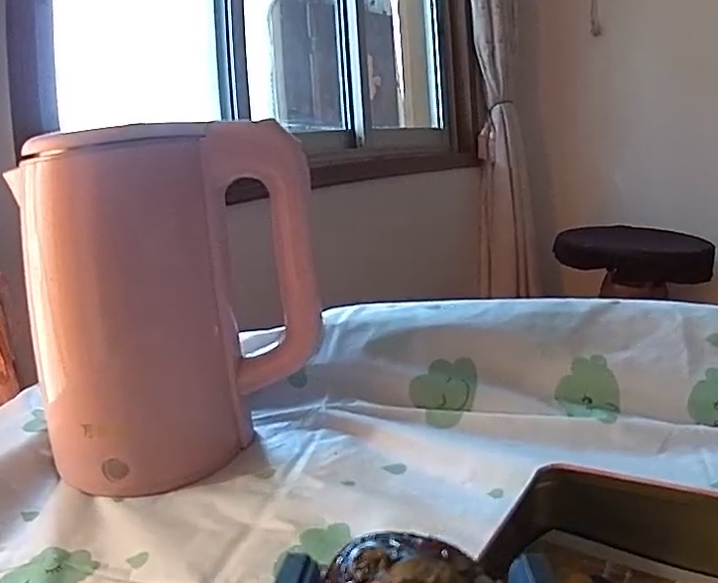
Is the surface at column 82, row 157 less than 0.1 metres from the camera?
Answer:
No
Is the surface at column 395, row 227 less than 1 metre from the camera?
Answer:
No
Is the surface at column 372, row 69 less than 4 metres from the camera?
Answer:
Yes
Is the surface at column 326, row 71 less than 3.4 metres from the camera?
Answer:
Yes
Is the surface at column 394, row 144 less than 4.7 metres from the camera?
Answer:
Yes
Is the surface at column 489, row 164 less than 4 metres from the camera?
Answer:
Yes
How far does the surface at column 536, row 324 lie from the point of view of this shot? No need to be exact.
Answer:
About 0.4 metres
